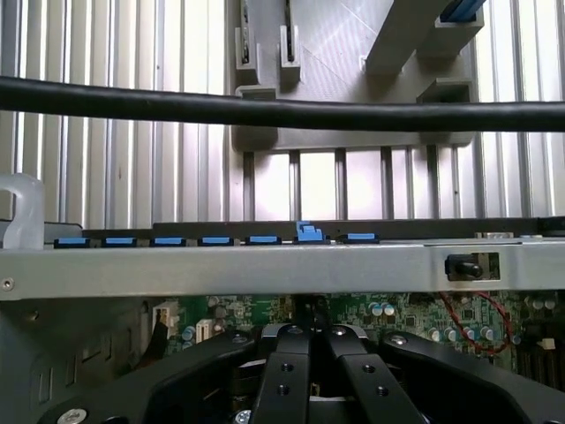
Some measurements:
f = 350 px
Please tell me the depth of point (306, 244) as seen from the camera. Measure in mm. Leave out the unit. 139
Along the viewing direction, how far away is point (244, 79)? Measure in mm. Leave out the unit. 282
I need to know if point (425, 309) is closer than 500 mm to the camera. Answer yes or no. yes
is the camera less than 120 mm away from point (104, 59)
Answer yes or no. no
Depth estimate for point (14, 363), please. Measure in mm. Leave out the unit. 132
Is point (173, 400) farther from the camera than point (183, 17), or is it the other way around? point (183, 17)
Give the 3D distance separating point (425, 309) and point (306, 244). Measure in mm. Leave out the unit. 176
